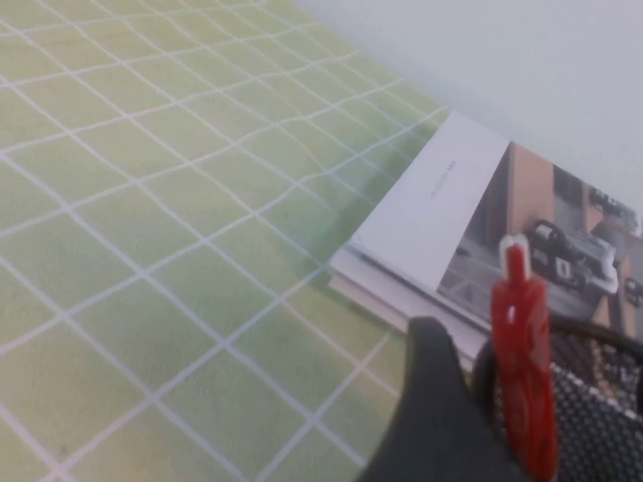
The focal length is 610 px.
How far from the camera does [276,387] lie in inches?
9.64

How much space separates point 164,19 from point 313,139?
154 millimetres

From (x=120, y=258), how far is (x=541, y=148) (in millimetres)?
379

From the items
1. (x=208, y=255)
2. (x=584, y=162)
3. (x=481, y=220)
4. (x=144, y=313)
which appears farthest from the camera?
(x=584, y=162)

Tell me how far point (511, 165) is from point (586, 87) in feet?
0.398

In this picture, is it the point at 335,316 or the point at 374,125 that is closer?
the point at 335,316

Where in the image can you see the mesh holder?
(598, 412)

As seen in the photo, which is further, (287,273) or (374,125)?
(374,125)

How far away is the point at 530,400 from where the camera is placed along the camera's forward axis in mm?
133

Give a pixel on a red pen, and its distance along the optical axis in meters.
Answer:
[522, 351], 0.132 meters

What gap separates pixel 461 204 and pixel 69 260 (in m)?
0.212

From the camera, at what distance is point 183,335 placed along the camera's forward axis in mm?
247

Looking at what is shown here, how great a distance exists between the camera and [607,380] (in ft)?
0.900

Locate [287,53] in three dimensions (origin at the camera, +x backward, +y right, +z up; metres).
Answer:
(-0.491, -0.021, 0.157)

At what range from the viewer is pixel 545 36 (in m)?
0.473

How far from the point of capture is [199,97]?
389 millimetres

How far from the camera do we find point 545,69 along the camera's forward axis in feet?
1.589

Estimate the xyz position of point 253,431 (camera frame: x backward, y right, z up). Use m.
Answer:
(-0.226, -0.022, -0.068)

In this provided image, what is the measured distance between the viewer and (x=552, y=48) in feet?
1.557
